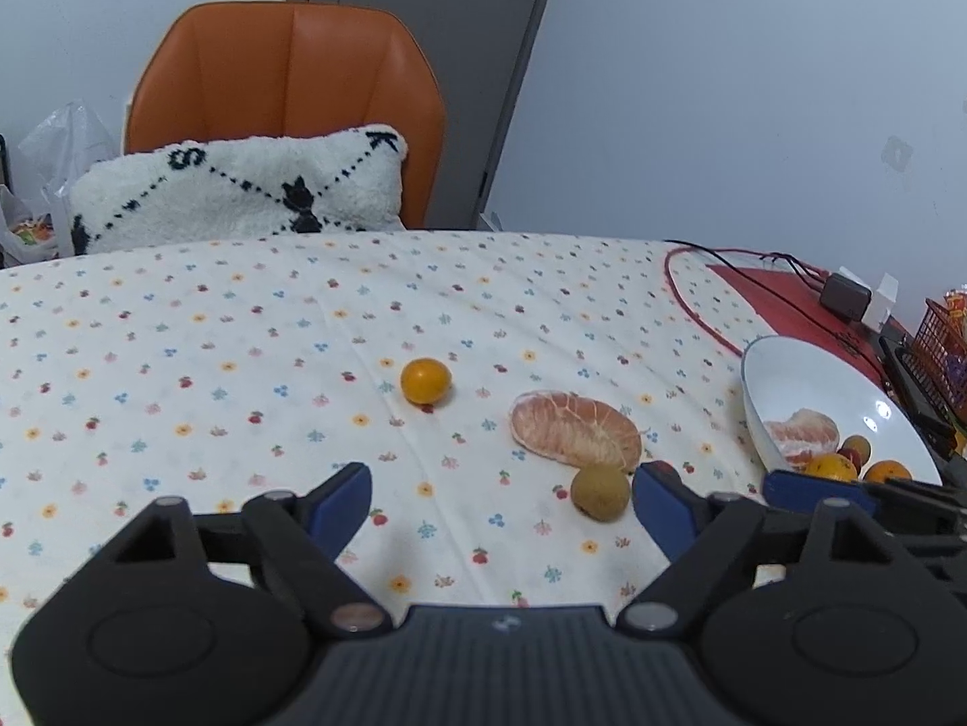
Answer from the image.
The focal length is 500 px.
Prompt: Pushing the small orange fruit at (x=426, y=379) away from the greenish-brown fruit at (x=598, y=486): right or left, camera view?
Response: left

Prompt: Is it accurate to tell a viewer of this photo that the greenish-brown fruit at (x=598, y=486) sits on the left side of the small orange fruit at (x=426, y=379)?
Response: no

